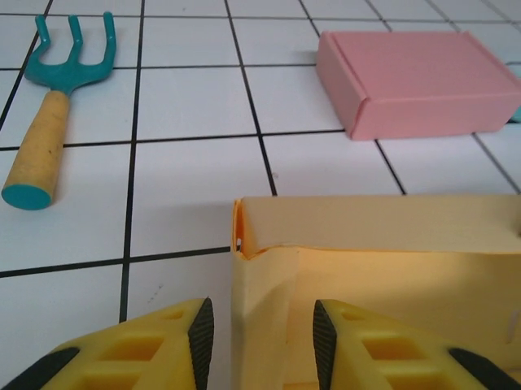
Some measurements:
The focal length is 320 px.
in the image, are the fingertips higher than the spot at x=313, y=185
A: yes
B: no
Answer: B
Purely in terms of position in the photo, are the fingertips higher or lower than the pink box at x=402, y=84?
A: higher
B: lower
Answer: B
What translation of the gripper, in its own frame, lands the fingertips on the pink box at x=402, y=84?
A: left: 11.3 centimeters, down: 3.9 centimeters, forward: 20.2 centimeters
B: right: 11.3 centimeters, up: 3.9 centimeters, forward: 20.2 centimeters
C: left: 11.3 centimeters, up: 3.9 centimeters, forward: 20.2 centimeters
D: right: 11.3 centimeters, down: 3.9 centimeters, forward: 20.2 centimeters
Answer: B
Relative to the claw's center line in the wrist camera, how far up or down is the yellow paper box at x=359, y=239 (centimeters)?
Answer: up: 1.0 centimeters
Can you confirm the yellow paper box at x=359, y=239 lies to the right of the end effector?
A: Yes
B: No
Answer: A
